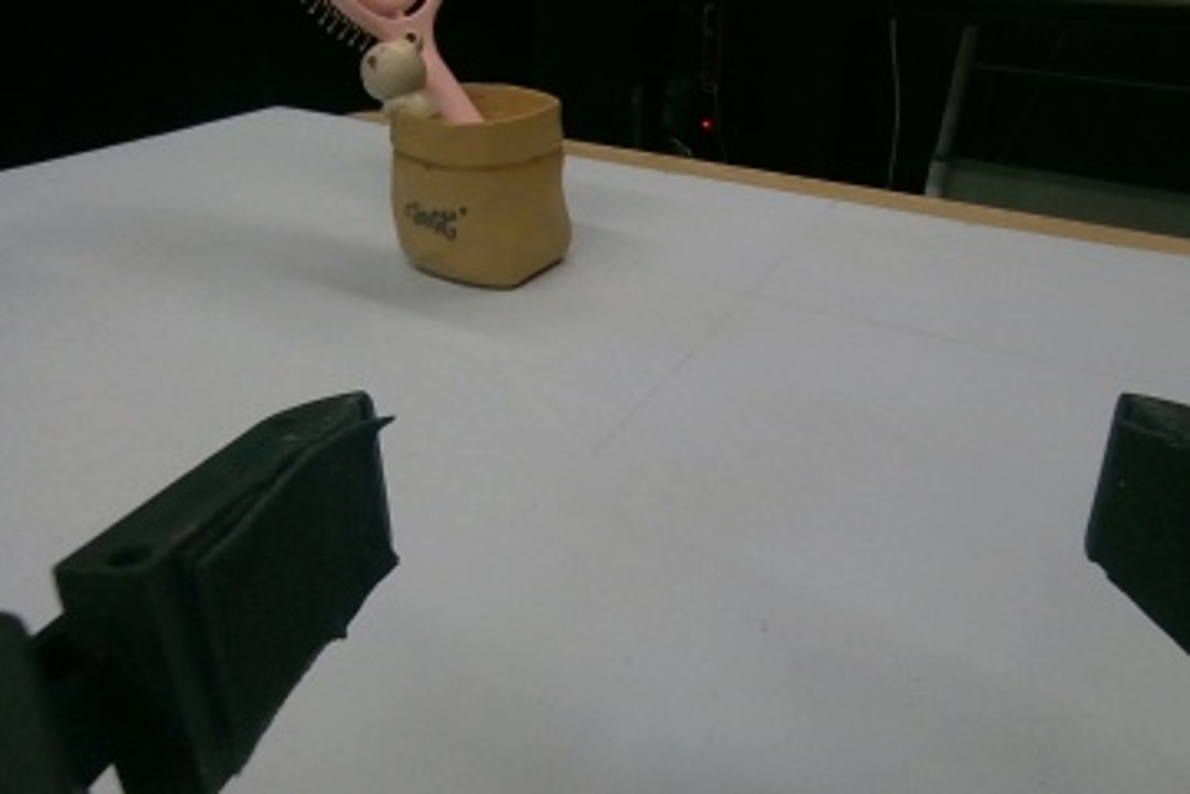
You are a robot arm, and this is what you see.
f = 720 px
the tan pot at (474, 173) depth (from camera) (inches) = 12
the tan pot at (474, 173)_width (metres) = 0.08
